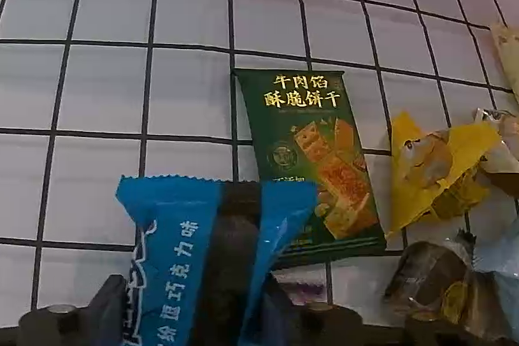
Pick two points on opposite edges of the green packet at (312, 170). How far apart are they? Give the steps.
Real size ≈ 8.1 cm
Endpoints: (291, 71), (332, 259)
Size in the image = √((332 - 291)² + (259 - 71)²) = 192 px
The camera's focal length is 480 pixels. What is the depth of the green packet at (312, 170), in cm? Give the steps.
Distance from the camera = focal length · real size / size in the image = 480 · 8.1 / 192 = 20.2 cm
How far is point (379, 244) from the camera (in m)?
0.182
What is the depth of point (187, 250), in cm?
13.4
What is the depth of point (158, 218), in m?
0.138
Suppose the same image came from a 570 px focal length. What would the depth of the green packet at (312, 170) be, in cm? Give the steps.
Distance from the camera = focal length · real size / size in the image = 570 · 8.1 / 192 = 24.0 cm
